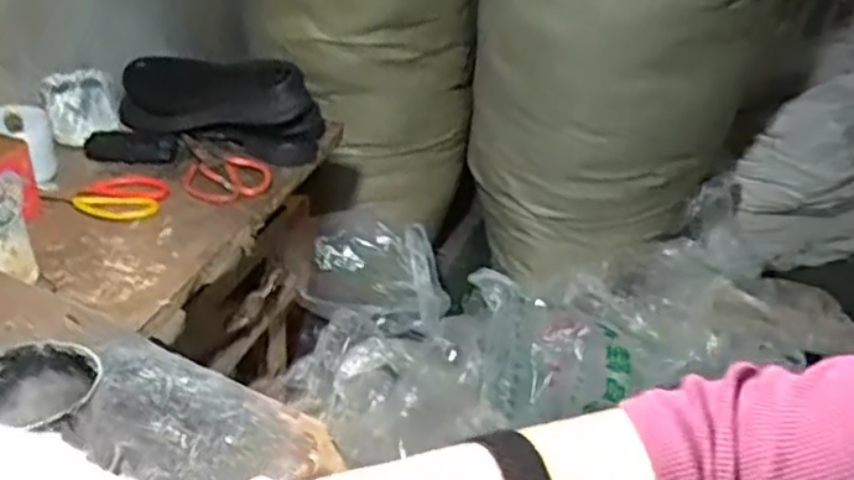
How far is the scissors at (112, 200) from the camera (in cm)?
91.0
